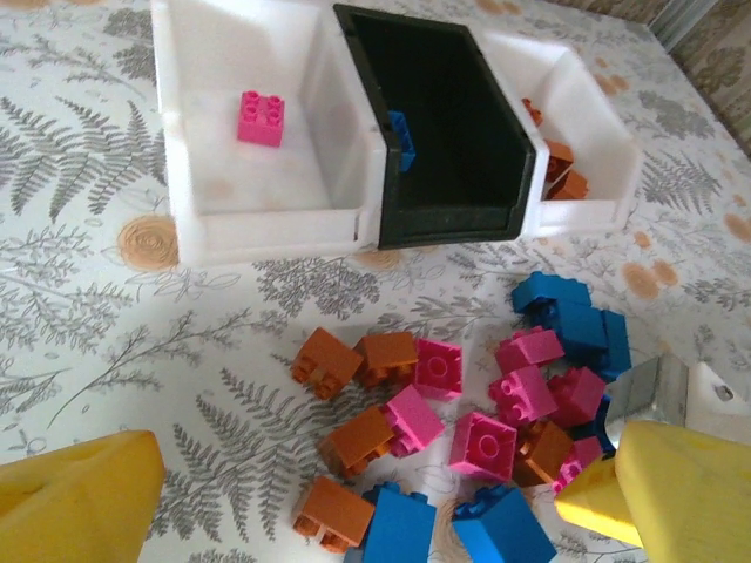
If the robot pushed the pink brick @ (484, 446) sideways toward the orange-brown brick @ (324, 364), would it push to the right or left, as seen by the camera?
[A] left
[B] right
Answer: [A]
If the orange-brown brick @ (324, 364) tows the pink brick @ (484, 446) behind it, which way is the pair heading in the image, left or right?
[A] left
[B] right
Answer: [A]
